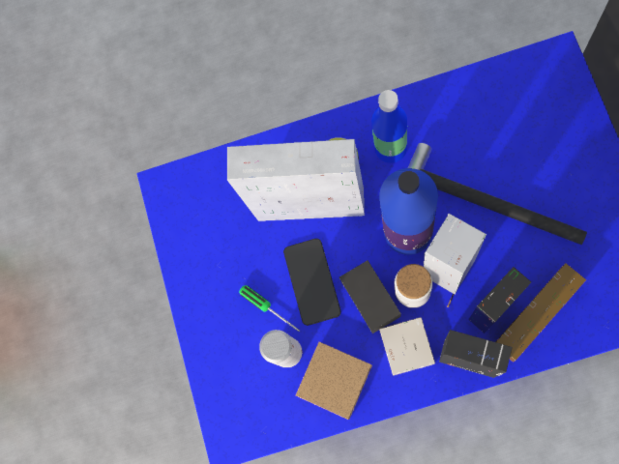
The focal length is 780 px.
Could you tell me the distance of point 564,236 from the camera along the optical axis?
4.451ft

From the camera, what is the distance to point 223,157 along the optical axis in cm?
148.6

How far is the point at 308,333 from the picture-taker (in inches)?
54.76

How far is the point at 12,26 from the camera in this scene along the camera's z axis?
7.749ft

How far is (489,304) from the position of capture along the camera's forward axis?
1.193m

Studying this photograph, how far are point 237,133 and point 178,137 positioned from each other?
0.557 feet

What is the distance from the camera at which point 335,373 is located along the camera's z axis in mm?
1339

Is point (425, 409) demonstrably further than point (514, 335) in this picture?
Yes

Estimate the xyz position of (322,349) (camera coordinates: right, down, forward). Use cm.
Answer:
(2.3, 20.3, 135.0)

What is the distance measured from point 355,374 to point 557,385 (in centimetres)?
82.1

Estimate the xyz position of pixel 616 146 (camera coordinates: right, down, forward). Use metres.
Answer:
(0.549, -0.153, 1.401)

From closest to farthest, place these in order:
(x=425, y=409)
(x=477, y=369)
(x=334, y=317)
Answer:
1. (x=477, y=369)
2. (x=334, y=317)
3. (x=425, y=409)

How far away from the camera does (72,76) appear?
229.9 centimetres

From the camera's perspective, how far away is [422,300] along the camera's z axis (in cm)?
130.6

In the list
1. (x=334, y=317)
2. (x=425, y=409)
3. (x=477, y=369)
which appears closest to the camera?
(x=477, y=369)

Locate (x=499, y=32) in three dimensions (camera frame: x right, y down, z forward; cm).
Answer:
(52.6, -55.3, 216.9)

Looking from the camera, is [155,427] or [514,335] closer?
[514,335]

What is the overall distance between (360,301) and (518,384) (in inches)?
30.98

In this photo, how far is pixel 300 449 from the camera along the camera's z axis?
197.9cm

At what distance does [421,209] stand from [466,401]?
0.949 meters

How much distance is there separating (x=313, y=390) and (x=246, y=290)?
215mm

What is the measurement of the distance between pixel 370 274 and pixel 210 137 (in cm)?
98.8
